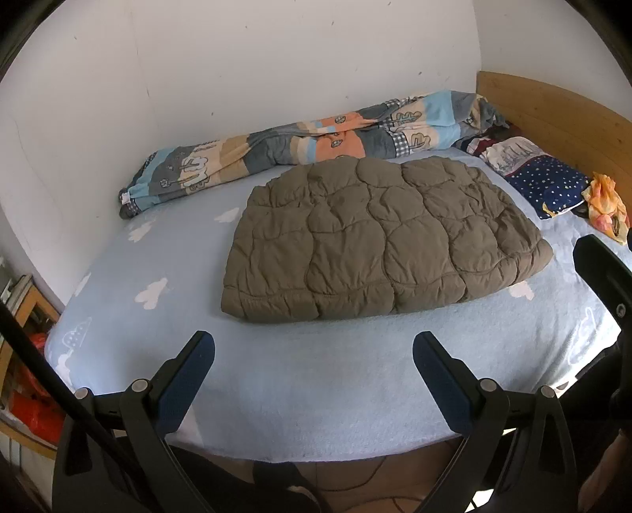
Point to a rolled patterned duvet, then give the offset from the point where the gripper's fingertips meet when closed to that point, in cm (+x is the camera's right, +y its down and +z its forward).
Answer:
(300,146), offset (-5.1, -45.6, 66.9)

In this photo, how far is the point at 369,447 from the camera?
22.0cm

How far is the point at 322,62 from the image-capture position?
3.044 ft

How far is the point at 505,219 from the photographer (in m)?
0.319

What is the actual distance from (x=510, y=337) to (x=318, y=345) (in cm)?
29.3

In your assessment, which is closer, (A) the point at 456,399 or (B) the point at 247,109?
(A) the point at 456,399

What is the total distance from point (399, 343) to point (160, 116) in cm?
158.9

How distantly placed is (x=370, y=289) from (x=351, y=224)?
0.102 m

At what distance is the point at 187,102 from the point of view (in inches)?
39.56

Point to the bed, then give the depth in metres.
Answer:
(277, 387), 0.285 metres

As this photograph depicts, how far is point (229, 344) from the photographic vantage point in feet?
1.111

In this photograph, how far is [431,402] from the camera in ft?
0.785

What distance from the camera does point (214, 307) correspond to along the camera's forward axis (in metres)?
0.398

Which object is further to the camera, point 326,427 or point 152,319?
point 152,319

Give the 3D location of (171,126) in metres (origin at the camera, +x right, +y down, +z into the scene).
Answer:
(-0.845, -0.809, 1.077)

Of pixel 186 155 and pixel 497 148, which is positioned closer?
pixel 497 148

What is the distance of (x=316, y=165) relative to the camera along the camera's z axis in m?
0.435

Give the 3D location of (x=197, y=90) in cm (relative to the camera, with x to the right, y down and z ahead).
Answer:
(-64.7, -95.2, 96.9)

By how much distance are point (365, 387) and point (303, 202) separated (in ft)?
0.985

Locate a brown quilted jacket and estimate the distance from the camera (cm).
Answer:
(379, 237), 31.2 cm
